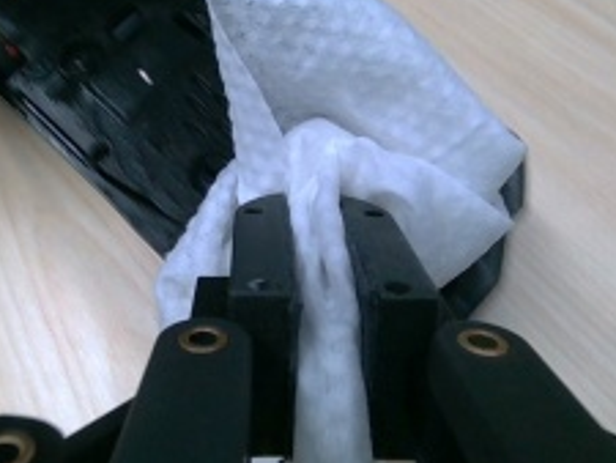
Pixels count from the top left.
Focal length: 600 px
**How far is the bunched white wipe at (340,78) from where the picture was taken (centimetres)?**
Looks like 10.2 centimetres.

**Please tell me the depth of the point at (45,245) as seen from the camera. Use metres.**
Estimated at 0.150 metres.

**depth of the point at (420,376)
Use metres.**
Estimated at 0.073 metres.

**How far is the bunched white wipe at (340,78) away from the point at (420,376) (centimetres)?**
It comes to 5.3 centimetres.

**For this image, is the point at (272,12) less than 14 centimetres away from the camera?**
Yes

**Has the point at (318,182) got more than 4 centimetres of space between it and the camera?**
Yes

